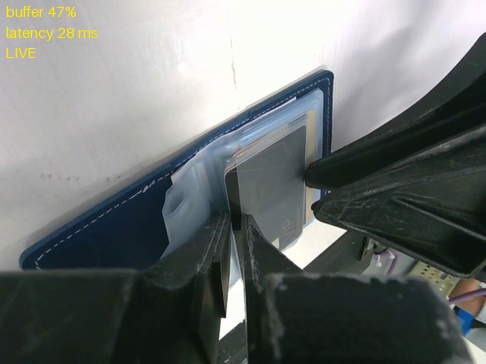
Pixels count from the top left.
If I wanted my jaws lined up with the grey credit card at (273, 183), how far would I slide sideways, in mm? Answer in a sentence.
The arm's lateral step to align the jaws with the grey credit card at (273, 183) is 19 millimetres right.

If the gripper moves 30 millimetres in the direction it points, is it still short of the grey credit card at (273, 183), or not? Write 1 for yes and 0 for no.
0

